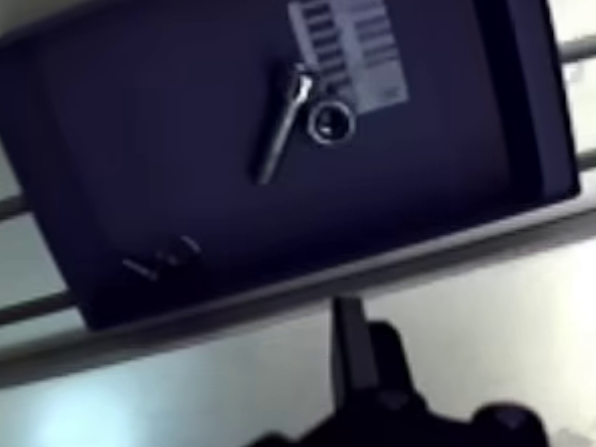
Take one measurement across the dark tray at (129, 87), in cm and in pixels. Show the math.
Physical size ≈ 20.8 cm
Opposite edges: (23, 184), (552, 33)
Size in the image = √((552 − 23)² + (184 − 33)²) = 550 px
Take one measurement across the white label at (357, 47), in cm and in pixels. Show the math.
Physical size ≈ 3.6 cm
Opposite edges: (304, 63), (393, 38)
Size in the image = √((393 − 304)² + (63 − 38)²) = 92 px
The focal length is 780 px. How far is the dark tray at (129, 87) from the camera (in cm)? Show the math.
Distance = focal length × physical size ÷ size in the image = 780 × 20.8 ÷ 550 = 29.5 cm
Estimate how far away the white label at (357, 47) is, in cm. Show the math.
Distance = focal length × physical size ÷ size in the image = 780 × 3.6 ÷ 92 = 30.5 cm
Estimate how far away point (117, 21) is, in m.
0.28
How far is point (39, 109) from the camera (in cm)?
29.2
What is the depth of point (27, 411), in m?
0.36
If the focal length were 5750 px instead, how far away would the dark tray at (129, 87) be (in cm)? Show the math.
Distance = focal length × physical size ÷ size in the image = 5750 × 20.8 ÷ 550 = 217.5 cm
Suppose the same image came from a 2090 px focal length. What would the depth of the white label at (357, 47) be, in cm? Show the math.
Distance = focal length × physical size ÷ size in the image = 2090 × 3.6 ÷ 92 = 81.8 cm
